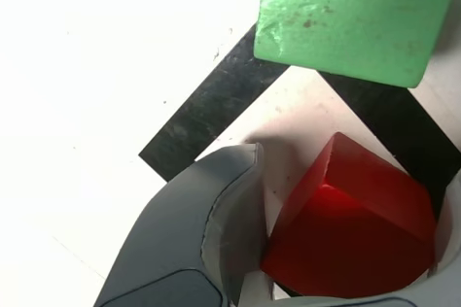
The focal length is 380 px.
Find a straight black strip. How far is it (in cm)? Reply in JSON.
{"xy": [242, 76], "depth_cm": 13.6}
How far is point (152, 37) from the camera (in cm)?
13.7
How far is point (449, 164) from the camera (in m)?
0.134
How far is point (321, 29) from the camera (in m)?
0.086
